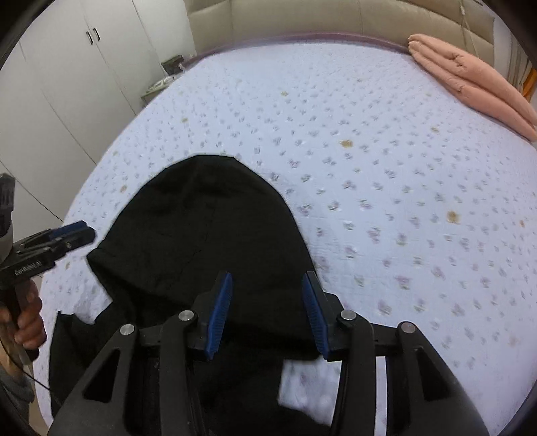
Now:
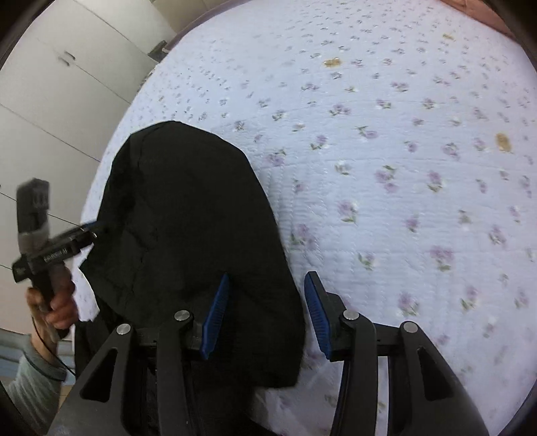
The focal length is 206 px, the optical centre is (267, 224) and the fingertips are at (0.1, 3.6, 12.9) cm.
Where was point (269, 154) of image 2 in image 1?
[298, 206]
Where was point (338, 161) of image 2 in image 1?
[346, 220]
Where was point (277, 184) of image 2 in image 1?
[306, 228]
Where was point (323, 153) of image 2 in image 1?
[337, 214]
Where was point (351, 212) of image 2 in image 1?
[352, 253]
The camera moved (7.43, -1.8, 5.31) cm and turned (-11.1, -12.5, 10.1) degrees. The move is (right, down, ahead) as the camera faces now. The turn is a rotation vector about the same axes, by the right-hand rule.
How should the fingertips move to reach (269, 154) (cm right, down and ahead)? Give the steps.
In image 1: (298, 206)
Lens distortion: small
With the camera's turn undone = (298, 206) rotated by (11.1, 12.5, -10.1) degrees = (341, 152)
Shift in x = 341 − 269 = 72 px
Pixels from centre = 341 − 267 = 74 px
Depth = (focal length × move right − pixels from centre × move ahead) ÷ shift = (206 × 7.43 − 74 × 5.31) ÷ 72 = (1530.58 − 392.94) ÷ 72 = 1137.64 ÷ 72 = 15.8 cm
Right of the camera ≈ 0.1 cm
Down from the camera ≈ -5.6 cm
From the fingertips = (right, down, depth) − fingertips = (0.1, -5.6, 15.8) − (0.1, 3.6, 12.9) = (0.0, -9.2, 2.9) cm
Between the fingers? no
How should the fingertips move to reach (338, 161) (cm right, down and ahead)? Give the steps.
In image 1: (346, 220)
Lens distortion: small
With the camera's turn undone = (346, 220) rotated by (11.1, 12.5, -10.1) degrees = (401, 156)
Shift in x = 401 − 338 = 63 px
Pixels from centre = 401 − 267 = 134 px
Depth = (focal length × move right − pixels from centre × move ahead) ÷ shift = (206 × 7.43 − 134 × 5.31) ÷ 63 = (1530.58 − 711.54) ÷ 63 = 819.04 ÷ 63 = 13.0 cm
Right of the camera ≈ 4.9 cm
Down from the camera ≈ -4.3 cm
From the fingertips = (right, down, depth) − fingertips = (4.9, -4.3, 13.0) − (0.1, 3.6, 12.9) = (4.8, -7.9, 0.1) cm
Between the fingers? no
